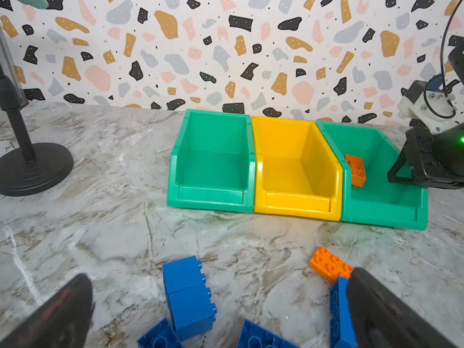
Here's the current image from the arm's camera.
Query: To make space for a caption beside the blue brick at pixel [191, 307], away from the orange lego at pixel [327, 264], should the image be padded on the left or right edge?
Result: left
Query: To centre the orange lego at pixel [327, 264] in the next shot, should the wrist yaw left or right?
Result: right
